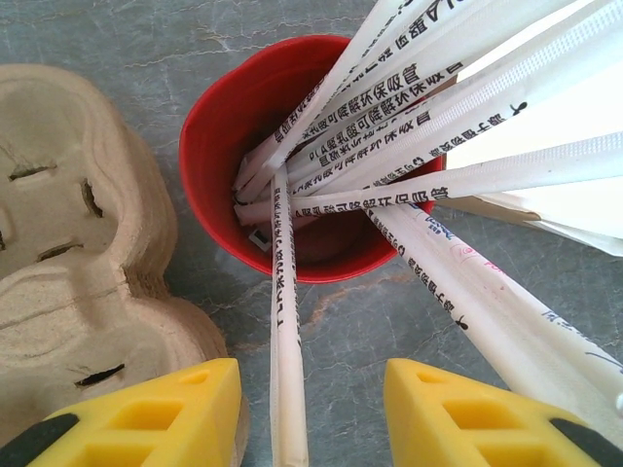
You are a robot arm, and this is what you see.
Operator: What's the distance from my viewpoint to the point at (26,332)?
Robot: Roughly 144 millimeters from the viewpoint.
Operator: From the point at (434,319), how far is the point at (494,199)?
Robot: About 94 millimeters, straight-line.
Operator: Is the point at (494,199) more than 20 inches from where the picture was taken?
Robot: No
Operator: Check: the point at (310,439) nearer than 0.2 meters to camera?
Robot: No
